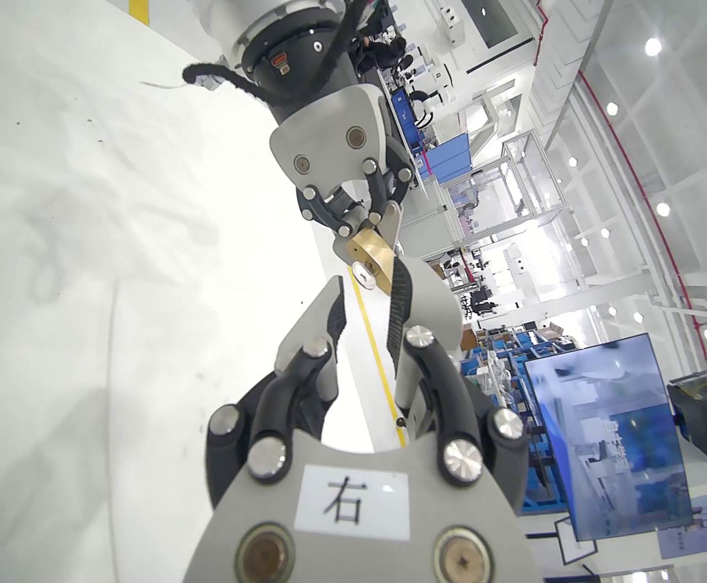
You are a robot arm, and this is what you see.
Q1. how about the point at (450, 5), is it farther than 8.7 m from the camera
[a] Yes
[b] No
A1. b

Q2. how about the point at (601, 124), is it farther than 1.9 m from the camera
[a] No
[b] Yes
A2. b

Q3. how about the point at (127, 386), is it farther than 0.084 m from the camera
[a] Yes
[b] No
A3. a

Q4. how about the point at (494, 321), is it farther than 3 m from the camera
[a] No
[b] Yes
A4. b

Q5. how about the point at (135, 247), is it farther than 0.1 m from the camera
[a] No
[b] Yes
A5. b

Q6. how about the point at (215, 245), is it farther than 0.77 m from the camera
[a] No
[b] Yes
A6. a

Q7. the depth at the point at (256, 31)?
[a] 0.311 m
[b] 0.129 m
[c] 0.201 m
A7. b

